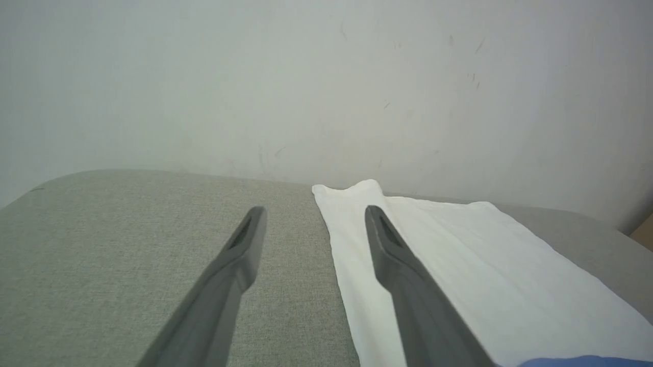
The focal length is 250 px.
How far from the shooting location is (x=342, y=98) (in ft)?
1.58

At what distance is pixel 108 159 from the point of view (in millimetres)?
489

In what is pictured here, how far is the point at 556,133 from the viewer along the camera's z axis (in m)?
0.59

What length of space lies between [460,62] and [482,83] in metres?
0.07

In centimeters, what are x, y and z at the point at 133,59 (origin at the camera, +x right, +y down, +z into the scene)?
(-31.7, -19.6, 40.3)

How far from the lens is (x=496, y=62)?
0.48 meters

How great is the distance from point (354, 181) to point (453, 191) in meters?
0.27

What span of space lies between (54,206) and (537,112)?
2.817 ft

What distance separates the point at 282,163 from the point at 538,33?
1.862 feet

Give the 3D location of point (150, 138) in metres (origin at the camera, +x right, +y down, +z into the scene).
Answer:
(-0.337, -0.076, 0.478)

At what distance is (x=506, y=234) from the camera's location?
0.34 m

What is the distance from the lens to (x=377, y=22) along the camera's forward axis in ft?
1.37

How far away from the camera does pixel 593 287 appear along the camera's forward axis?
0.27 meters

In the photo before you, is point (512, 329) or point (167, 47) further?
point (167, 47)

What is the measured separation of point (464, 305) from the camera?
22.3 cm

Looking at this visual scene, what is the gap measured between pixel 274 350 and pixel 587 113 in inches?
32.46

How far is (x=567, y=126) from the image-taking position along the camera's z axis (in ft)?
1.91

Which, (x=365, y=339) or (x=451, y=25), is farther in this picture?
(x=451, y=25)

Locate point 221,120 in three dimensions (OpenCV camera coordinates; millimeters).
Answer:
(-197, -109, 478)

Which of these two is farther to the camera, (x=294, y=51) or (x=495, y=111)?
(x=495, y=111)

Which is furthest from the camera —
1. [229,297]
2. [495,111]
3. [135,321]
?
[495,111]

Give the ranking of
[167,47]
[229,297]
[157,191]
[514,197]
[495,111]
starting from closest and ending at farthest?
[229,297], [157,191], [167,47], [495,111], [514,197]

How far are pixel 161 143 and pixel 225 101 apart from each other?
15.7 cm
